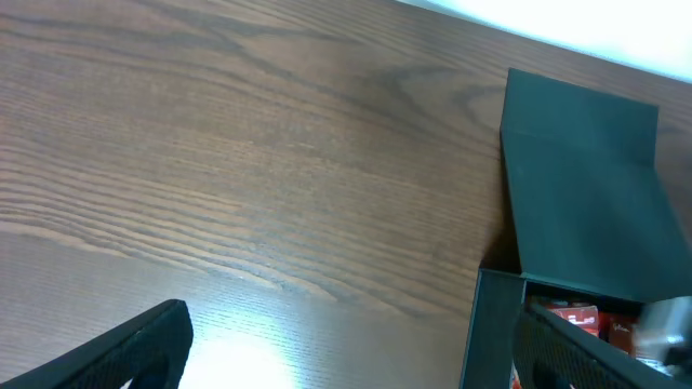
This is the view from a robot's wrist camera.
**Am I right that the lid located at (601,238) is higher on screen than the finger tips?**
Yes.

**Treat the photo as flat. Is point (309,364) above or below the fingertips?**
Point (309,364) appears below the fingertips in the photo.

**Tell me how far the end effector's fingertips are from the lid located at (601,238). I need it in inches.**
Measured from the fingertips, the lid located at (601,238) is 14.2 in away.

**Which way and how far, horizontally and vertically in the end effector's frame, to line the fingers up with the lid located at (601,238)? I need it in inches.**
The in-plane displacement from the gripper axis to the lid located at (601,238) amounts to 10.0 in to the right and 4.8 in down.

